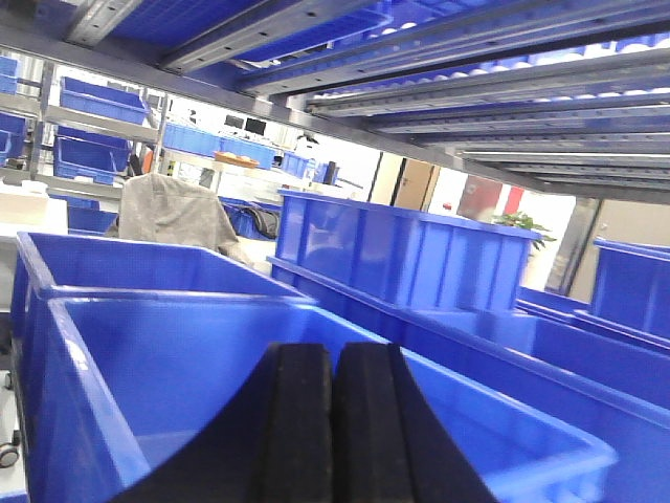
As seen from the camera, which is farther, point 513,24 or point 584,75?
point 584,75

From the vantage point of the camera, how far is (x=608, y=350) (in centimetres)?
84.9

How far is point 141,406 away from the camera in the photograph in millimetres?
573

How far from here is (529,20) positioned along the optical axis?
43.6 centimetres

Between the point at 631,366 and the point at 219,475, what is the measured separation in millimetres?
916

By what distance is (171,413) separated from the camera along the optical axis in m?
0.59

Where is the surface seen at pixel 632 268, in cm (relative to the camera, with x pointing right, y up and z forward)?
(58.3, -7.5, 97.8)

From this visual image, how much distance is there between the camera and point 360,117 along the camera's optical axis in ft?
3.74

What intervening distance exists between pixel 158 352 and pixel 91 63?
0.51 metres

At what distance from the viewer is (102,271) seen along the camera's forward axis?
91.3 centimetres

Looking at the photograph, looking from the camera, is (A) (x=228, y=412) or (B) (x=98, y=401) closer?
(A) (x=228, y=412)

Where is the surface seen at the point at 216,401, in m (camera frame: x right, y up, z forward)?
(-0.128, -0.209, 0.625)

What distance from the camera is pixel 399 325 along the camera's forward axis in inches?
30.66

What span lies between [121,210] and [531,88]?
1677 mm

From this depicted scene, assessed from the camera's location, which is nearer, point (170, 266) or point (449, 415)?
point (449, 415)

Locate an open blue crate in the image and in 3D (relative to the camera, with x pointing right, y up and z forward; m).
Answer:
(156,367), at (-0.184, -0.154, 0.575)

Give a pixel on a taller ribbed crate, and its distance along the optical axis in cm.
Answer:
[409, 253], 80.9 cm

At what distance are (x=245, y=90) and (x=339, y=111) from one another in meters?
0.19

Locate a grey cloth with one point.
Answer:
(173,215)

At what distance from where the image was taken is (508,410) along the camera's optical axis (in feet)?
1.40
